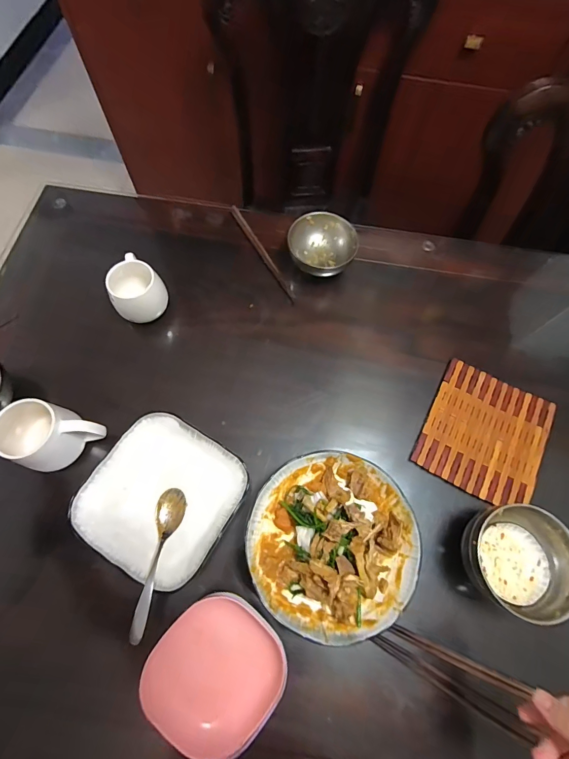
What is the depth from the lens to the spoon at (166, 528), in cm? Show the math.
Edges: (176, 488), (136, 646)
True size across the line of sight ≈ 21.2 cm
Apparent size = √((176 − 136)² + (646 − 488)²) = 163 px
Focal length ≈ 360 px
Depth = focal length × true size / apparent size = 360 × 21.2 / 163 = 46.8 cm
